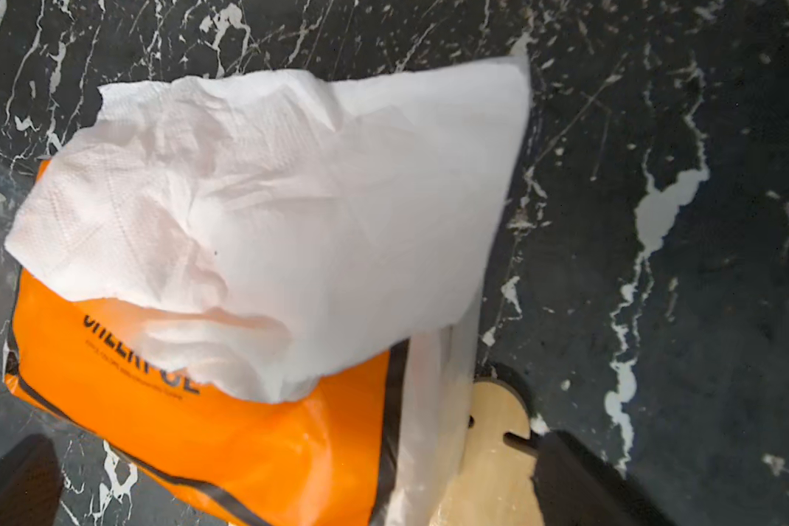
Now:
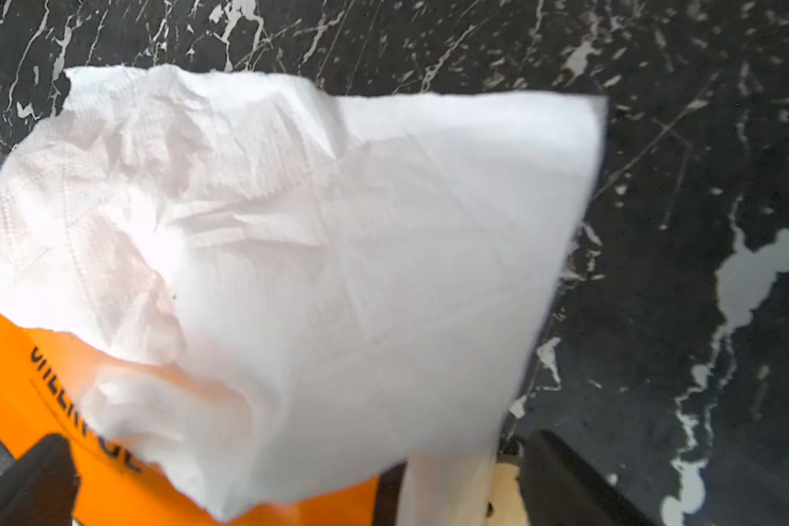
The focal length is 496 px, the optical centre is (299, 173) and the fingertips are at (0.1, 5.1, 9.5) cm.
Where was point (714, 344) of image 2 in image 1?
[637, 266]
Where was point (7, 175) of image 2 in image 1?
[52, 173]
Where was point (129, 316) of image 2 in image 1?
[173, 275]
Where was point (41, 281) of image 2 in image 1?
[93, 255]
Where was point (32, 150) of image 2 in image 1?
[74, 152]
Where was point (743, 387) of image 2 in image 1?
[659, 298]
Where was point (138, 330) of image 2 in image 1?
[183, 285]
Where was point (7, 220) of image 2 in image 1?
[57, 209]
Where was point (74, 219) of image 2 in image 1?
[120, 201]
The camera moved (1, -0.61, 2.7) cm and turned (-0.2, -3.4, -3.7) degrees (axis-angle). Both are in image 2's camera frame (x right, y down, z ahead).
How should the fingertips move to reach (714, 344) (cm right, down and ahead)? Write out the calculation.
Match in image 1: (637, 266)
Lens distortion: small
Corrected for the turn = (637, 266) rotated by (0.2, 3.4, 3.7) degrees = (675, 292)
Shift in y = 292 − 344 = -52 px
Pixels from centre = 292 − 173 = 119 px
Depth = (focal length × move down − pixels from centre × move ahead) ÷ shift = (496 × (-0.61) − 119 × 2.7) ÷ (-52) = (-302.56 − 321.3) ÷ (-52) = -623.86 ÷ (-52) = 12.0 cm
Right of the camera ≈ 10.1 cm
Down from the camera ≈ 3.9 cm
From the fingertips = (right, down, depth) − fingertips = (10.1, 3.9, 12.0) − (0.1, 5.1, 9.5) = (10.0, -1.2, 2.5) cm
Would closing now pinch that exact spot? no
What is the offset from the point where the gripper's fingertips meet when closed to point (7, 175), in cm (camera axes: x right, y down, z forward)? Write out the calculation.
Match in image 1: (52, 173)
Lens distortion: small
Corrected for the turn = (52, 173) rotated by (0.2, 3.4, 3.7) degrees = (88, 157)
Shift in x = 88 − 7 = 81 px
Pixels from centre = 88 − 299 = -211 px
Depth = (focal length × move right − pixels from centre × move ahead) ÷ shift = (496 × 1 − (-211) × 2.7) ÷ 81 = (496 − (-569.7)) ÷ 81 = 1065.7 ÷ 81 = 13.2 cm
Right of the camera = (x − centre x) × depth ÷ focal length = (7 − 299) × 13.2 ÷ 496 = -7.8 cm
Down from the camera = (y − centre y) × depth ÷ focal length = (175 − 173) × 13.2 ÷ 496 = 0.1 cm
From the fingertips = (right, down, depth) − fingertips = (-7.8, 0.1, 13.2) − (0.1, 5.1, 9.5) = (-7.9, -5.0, 3.7) cm
Would closing now pinch that exact spot? no
